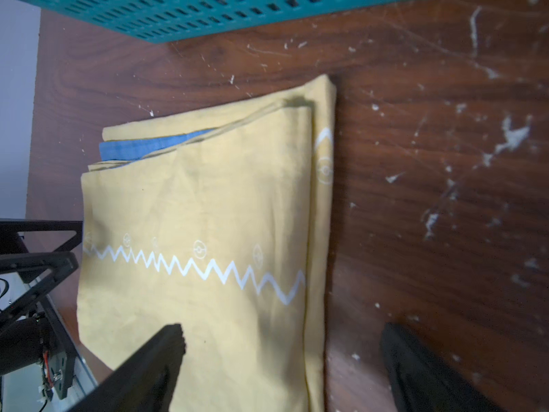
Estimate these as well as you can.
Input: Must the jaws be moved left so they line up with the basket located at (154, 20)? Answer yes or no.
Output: yes
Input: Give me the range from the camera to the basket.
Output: approximately 15.9 centimeters
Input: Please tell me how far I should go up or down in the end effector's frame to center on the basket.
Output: up: 12.4 centimeters
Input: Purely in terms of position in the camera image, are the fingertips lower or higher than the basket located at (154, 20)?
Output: lower
